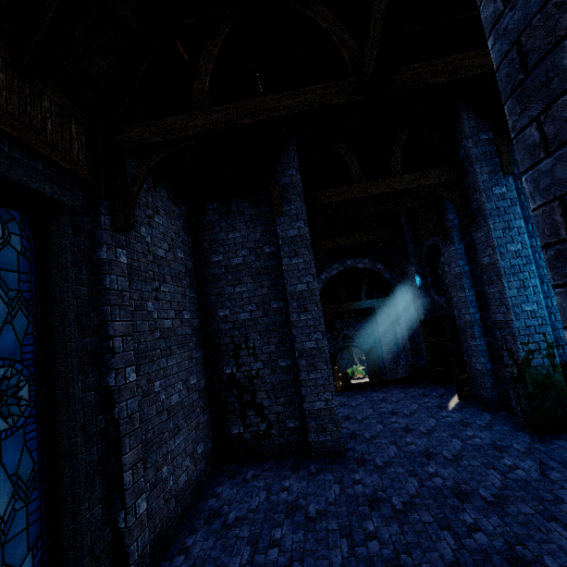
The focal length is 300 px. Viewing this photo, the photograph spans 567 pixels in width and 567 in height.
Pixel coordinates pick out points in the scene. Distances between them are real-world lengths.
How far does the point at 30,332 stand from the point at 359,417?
29.6ft

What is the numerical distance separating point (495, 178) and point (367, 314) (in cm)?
1886

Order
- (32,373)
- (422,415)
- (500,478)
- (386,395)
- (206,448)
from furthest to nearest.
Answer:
(386,395)
(422,415)
(206,448)
(500,478)
(32,373)

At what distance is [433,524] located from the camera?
14.9 ft

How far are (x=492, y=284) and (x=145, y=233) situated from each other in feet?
27.5

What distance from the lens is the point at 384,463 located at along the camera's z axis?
654cm

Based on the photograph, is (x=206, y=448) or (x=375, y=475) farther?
(x=206, y=448)

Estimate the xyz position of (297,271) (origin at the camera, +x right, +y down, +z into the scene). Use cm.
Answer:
(36, -31, 778)

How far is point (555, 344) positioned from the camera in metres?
7.20

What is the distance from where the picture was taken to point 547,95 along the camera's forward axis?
4.44 feet

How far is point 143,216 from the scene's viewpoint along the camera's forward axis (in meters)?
5.99

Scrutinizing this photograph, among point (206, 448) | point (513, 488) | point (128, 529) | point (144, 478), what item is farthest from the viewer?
point (206, 448)

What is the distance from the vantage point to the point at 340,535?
4607 mm

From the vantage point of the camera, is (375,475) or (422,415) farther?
(422,415)

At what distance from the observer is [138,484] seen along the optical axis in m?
4.45

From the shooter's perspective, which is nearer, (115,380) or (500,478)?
(115,380)

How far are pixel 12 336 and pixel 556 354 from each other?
1022cm

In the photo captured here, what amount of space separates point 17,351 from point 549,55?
5170 mm

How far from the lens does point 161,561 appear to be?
4586 mm

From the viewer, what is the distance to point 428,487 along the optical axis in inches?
215

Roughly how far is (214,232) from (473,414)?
9.11 m

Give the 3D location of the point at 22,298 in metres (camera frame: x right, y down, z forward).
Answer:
(-3.24, 0.18, 3.67)

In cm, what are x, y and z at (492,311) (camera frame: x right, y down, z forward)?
(551, 73, 781)
